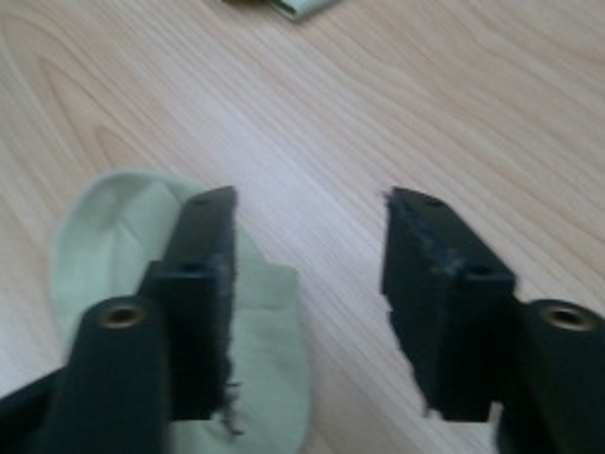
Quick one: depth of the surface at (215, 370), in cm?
8 cm

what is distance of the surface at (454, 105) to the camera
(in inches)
10 in

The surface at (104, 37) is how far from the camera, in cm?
24 cm

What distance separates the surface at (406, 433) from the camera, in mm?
172 mm

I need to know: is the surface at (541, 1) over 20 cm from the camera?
yep

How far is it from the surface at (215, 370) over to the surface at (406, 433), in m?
0.11 m

